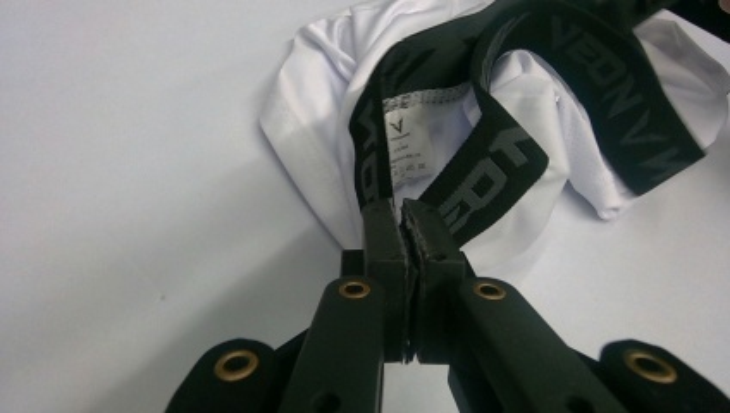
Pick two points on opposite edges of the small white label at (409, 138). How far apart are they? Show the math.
Physical size ≈ 3.2 cm
Edges: (406, 108), (413, 178)
Size in pixels = √((413 - 406)² + (178 - 108)²) = 70 px
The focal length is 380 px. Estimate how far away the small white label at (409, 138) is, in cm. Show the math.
Distance = focal length · physical size / size in pixels = 380 · 3.2 / 70 = 17.4 cm
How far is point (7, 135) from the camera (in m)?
0.146
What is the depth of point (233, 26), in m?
0.218
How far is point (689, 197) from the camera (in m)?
0.241
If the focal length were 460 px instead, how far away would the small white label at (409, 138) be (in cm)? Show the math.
Distance = focal length · physical size / size in pixels = 460 · 3.2 / 70 = 21.0 cm
